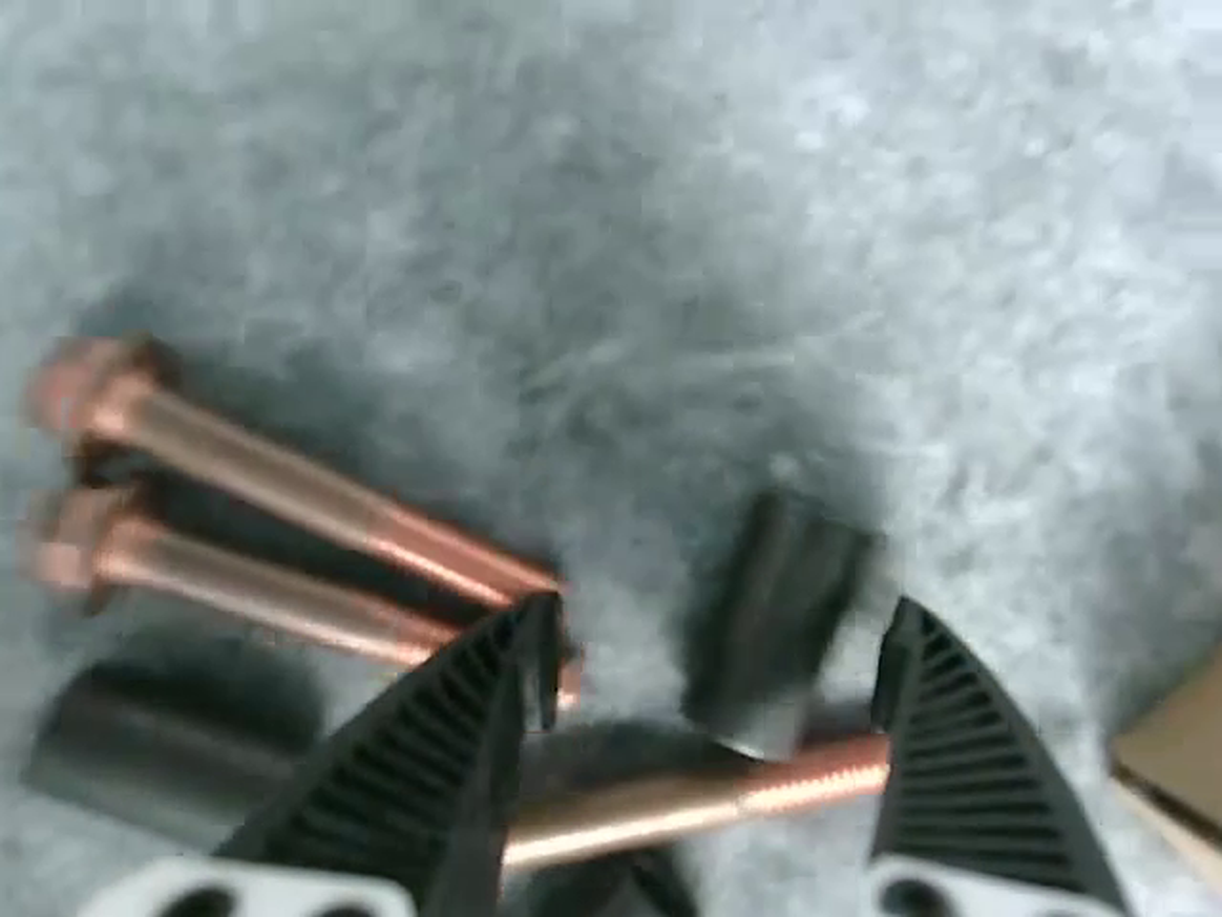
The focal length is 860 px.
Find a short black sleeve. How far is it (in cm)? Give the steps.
Location: (774, 612)
Endpoints: (718, 742), (822, 506)
Apparent size = sqrt((822 - 718)^2 + (742 - 506)^2) = 258 px
Physical size ≈ 3.3 cm
Depth = focal length * physical size / apparent size = 860 * 3.3 / 258 = 11.0 cm
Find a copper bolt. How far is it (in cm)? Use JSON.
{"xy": [688, 812], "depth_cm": 11.4}
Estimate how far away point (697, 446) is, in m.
0.117
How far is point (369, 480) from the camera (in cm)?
11.5
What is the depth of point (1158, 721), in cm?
11.9
